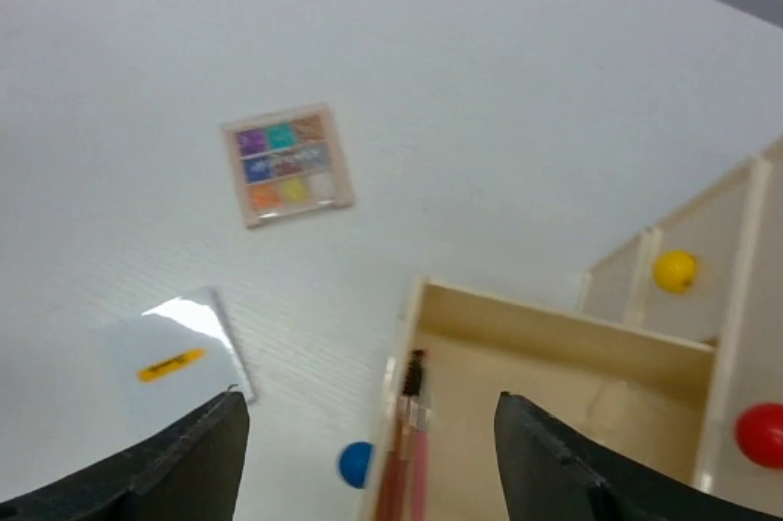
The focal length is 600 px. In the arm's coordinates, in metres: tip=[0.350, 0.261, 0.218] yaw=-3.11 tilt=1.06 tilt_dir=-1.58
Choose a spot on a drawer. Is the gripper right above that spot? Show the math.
Drawer: at (631, 388)
Where the gripper would land: (352, 428)
Gap right in the image ≈ 0.131 m
Gap up in the image ≈ 0.016 m
Image right, in the arm's axes = (cos(yaw), sin(yaw)) = (cos(-3.11), sin(-3.11)) = (-1.000, -0.032)
Image up, in the arm's axes = (-sin(yaw), cos(yaw)) = (0.032, -1.000)
Move = gap right · image right + gap up · image up = 0.131 · (-1.000, -0.032) + 0.016 · (0.032, -1.000) = (-0.130, -0.020) m
New position = tip + move = (0.350, 0.261) + (-0.130, -0.020) = (0.220, 0.241) m
Length of the move = √((-0.130)² + (-0.020)²) = 0.132 m
Lined up (within 0.02 m)? 0.132 ≥ 0.02, so no
